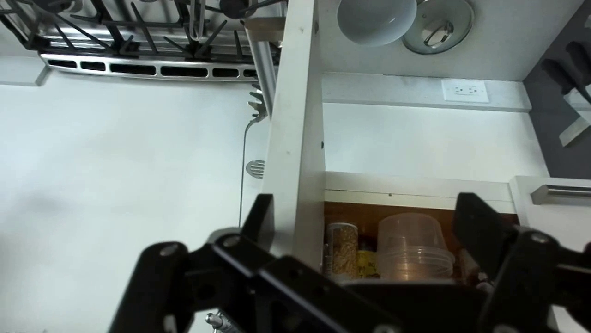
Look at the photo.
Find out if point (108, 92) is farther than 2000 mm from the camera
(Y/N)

N

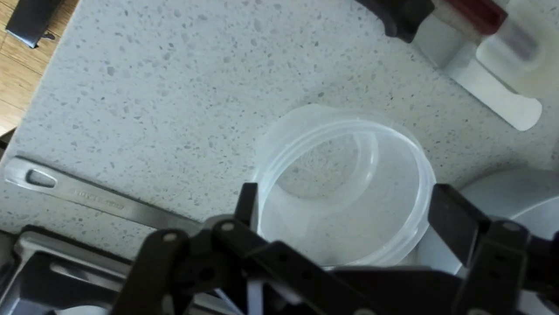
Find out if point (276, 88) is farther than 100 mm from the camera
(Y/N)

Y

